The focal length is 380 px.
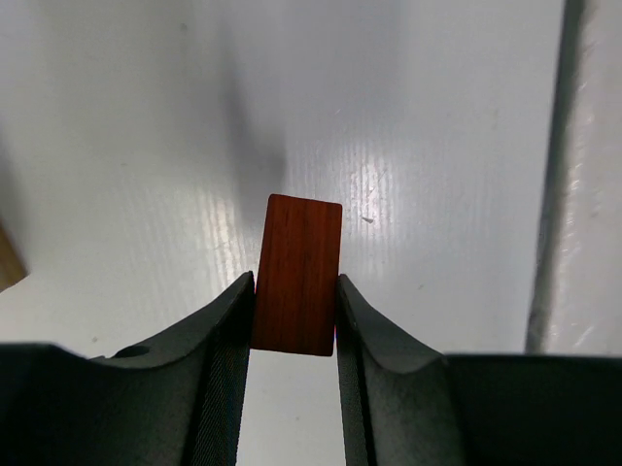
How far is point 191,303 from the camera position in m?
0.230

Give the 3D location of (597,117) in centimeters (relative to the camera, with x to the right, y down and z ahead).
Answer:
(16.3, -6.7, 21.4)

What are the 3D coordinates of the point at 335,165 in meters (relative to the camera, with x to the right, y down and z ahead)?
(0.015, -0.039, 0.212)

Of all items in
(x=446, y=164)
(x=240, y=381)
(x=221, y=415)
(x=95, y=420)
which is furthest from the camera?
(x=446, y=164)

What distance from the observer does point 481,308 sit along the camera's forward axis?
9.97 inches

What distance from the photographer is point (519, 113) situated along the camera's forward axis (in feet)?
0.699

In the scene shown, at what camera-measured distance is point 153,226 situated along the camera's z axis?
213mm

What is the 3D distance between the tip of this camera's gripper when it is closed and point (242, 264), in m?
0.083

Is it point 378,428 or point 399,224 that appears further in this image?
point 399,224

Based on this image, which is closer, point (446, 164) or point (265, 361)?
point (446, 164)

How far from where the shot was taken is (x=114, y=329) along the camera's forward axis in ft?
0.757

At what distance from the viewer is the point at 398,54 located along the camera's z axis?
0.645ft

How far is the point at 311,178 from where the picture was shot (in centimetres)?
21.3

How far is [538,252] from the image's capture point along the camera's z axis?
0.244 meters

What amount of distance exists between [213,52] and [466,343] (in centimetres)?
23.9

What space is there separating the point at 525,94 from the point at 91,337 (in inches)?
11.46

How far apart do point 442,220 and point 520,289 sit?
0.078 m

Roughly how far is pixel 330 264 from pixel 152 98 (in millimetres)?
126

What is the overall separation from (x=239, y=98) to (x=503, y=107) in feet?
0.478

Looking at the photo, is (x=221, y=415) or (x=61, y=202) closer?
(x=221, y=415)

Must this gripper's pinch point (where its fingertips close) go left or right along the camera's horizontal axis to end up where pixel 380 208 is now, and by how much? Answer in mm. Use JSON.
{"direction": "right", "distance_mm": 47}

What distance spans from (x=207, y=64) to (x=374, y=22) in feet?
0.285

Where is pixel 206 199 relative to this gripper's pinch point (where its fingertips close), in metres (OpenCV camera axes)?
(-0.051, -0.038, 0.062)

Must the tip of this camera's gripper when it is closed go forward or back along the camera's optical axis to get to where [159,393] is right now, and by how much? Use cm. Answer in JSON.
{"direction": "back", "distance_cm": 9.3}

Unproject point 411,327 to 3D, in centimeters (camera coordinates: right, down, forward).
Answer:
(6.8, 6.1, 25.2)

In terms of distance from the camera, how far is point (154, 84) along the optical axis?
7.46 inches

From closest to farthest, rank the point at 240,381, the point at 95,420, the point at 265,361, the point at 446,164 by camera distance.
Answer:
1. the point at 95,420
2. the point at 240,381
3. the point at 446,164
4. the point at 265,361
